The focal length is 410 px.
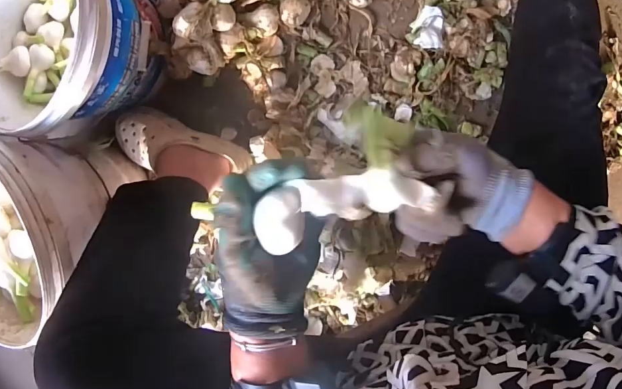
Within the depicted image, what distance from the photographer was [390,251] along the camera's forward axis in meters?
0.639

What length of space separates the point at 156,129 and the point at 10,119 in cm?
24.8

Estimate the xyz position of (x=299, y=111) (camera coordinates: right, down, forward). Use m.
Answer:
(-0.018, -0.135, 0.660)

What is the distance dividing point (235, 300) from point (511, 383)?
0.220 meters

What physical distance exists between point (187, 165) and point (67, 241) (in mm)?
233

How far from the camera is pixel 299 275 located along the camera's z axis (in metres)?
0.343

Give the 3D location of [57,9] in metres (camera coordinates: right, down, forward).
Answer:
(-0.418, -0.280, 0.524)

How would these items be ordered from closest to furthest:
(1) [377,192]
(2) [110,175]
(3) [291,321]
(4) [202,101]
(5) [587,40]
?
(1) [377,192] < (3) [291,321] < (5) [587,40] < (2) [110,175] < (4) [202,101]

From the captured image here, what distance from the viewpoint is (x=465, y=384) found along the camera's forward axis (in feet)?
0.879

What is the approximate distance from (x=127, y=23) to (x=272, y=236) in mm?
399

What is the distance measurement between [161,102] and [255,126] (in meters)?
0.179

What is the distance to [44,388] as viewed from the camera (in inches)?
12.54

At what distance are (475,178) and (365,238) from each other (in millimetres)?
318

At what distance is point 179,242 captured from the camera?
538 millimetres

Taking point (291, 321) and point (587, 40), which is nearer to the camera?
point (291, 321)

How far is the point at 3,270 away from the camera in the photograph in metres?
0.486

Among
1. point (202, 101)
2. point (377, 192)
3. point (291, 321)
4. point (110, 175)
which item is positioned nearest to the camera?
point (377, 192)

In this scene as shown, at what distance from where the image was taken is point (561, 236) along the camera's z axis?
0.305 meters

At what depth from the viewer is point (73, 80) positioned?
0.412m

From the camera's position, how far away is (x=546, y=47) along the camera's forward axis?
1.358 feet

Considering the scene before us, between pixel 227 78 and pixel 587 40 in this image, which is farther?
pixel 227 78

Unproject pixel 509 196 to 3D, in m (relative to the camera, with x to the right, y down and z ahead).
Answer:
(0.167, 0.007, 0.318)
